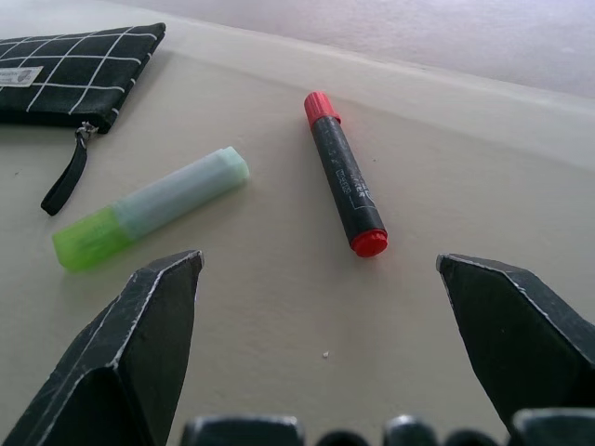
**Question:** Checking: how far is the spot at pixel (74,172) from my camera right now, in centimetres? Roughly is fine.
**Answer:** 23 centimetres

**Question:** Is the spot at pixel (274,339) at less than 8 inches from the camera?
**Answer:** yes

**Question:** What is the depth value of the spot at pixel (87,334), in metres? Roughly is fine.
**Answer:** 0.06 metres

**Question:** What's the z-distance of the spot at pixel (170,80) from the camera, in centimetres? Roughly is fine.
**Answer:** 28 centimetres

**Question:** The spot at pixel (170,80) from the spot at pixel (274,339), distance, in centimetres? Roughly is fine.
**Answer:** 22 centimetres

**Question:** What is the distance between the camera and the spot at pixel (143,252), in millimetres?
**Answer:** 189 millimetres

